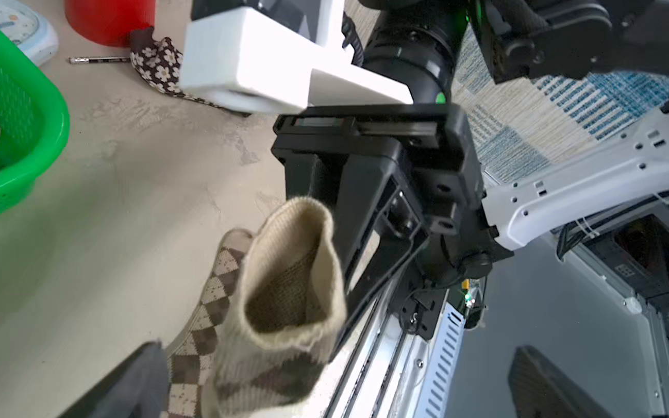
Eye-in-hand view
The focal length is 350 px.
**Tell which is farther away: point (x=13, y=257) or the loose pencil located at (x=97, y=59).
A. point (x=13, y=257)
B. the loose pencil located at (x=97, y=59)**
B.

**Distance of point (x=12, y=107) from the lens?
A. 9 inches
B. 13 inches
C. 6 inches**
B.

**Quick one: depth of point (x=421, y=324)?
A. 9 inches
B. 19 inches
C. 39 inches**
B.

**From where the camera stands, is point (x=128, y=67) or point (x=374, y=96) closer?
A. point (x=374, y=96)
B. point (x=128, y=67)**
A.

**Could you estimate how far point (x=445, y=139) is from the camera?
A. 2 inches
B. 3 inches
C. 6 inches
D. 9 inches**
C.

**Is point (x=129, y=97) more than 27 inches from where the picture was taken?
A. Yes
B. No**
B.

